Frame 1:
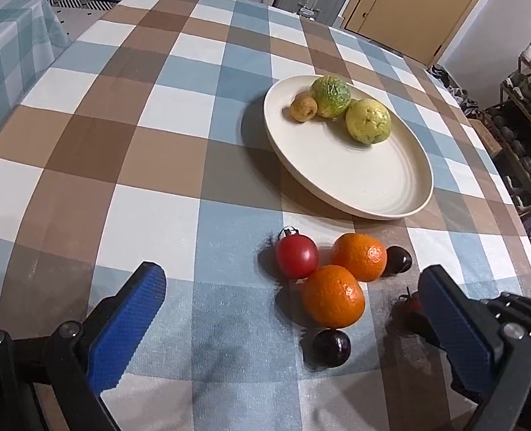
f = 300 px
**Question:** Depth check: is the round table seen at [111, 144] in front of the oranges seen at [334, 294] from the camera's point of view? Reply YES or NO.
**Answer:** NO.

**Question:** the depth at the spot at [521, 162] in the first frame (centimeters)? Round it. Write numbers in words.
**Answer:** One hundred twenty-nine centimetres.

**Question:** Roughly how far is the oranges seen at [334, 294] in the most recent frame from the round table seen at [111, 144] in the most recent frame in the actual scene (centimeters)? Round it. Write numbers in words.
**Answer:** Twenty-three centimetres.

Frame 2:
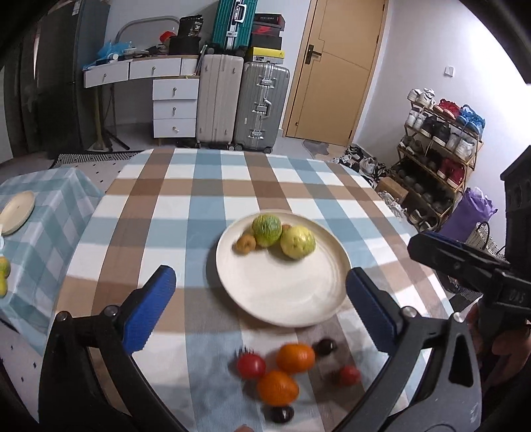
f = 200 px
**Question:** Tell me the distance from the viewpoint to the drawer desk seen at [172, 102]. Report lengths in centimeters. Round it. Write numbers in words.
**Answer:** One hundred thirty-nine centimetres.

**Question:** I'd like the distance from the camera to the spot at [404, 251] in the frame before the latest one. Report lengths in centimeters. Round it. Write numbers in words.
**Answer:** Twenty-six centimetres.

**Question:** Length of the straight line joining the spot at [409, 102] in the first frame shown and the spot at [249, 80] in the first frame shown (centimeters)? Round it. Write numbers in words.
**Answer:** Thirty-three centimetres.

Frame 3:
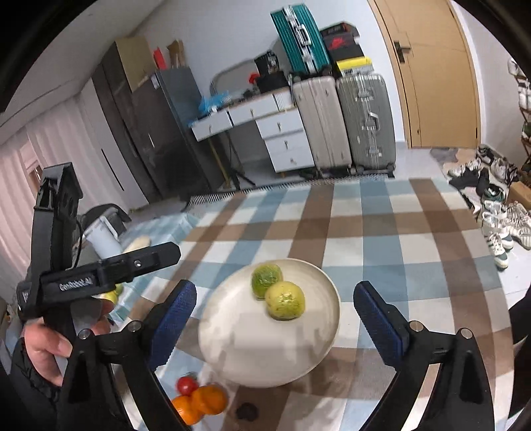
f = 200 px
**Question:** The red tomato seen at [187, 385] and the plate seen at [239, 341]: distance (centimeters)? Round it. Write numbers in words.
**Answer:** Ten centimetres.

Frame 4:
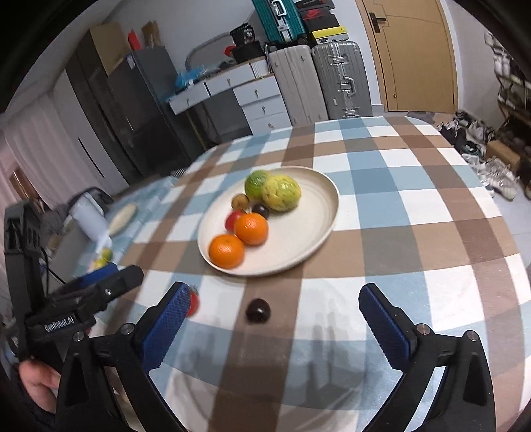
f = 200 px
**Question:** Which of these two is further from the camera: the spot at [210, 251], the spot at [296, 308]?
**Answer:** The spot at [210, 251].

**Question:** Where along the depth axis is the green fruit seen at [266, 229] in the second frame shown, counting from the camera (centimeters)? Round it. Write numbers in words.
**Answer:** Thirty-three centimetres.

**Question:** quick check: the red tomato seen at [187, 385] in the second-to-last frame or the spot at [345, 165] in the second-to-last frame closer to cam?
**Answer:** The red tomato seen at [187, 385] in the second-to-last frame.

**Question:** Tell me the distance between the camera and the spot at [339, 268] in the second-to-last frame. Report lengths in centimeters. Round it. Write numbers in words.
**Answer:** Thirty-one centimetres.

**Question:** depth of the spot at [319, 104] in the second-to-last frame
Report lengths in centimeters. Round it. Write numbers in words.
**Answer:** One hundred twenty-seven centimetres.

